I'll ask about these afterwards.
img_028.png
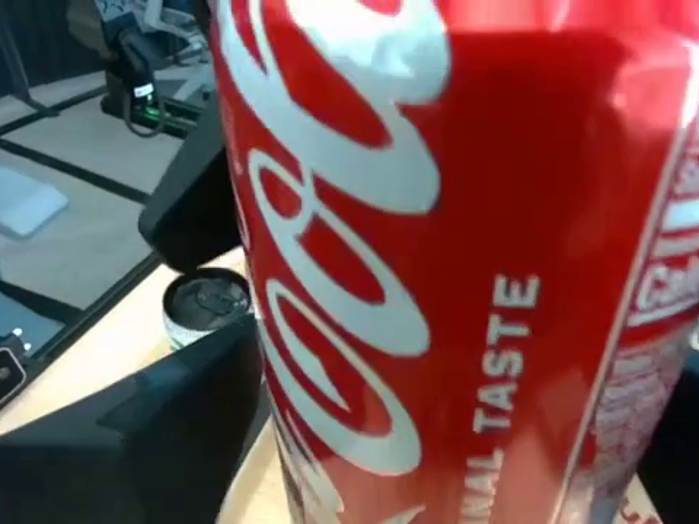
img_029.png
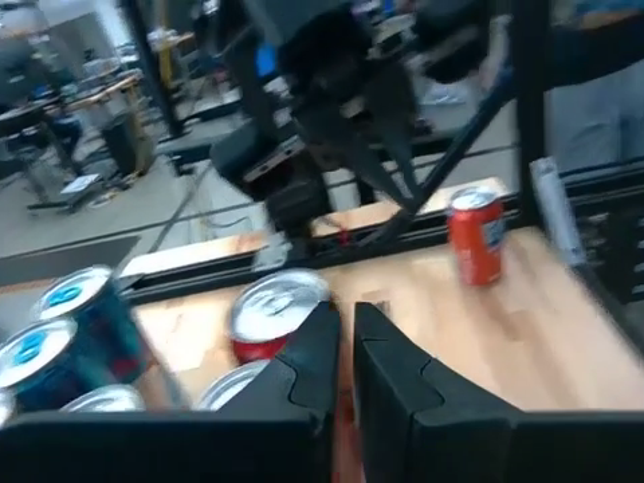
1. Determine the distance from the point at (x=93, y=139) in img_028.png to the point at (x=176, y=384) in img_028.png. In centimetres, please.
Roughly 252 centimetres.
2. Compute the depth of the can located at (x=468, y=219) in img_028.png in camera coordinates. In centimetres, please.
Close to 4 centimetres.
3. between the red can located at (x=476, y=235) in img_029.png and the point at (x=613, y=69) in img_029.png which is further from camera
The point at (x=613, y=69) in img_029.png is the more distant one.
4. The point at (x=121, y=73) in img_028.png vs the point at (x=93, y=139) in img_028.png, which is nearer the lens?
The point at (x=121, y=73) in img_028.png is nearer.
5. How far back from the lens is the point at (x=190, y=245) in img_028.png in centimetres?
Approximately 7 centimetres.
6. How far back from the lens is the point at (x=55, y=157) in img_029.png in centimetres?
I'd estimate 428 centimetres.
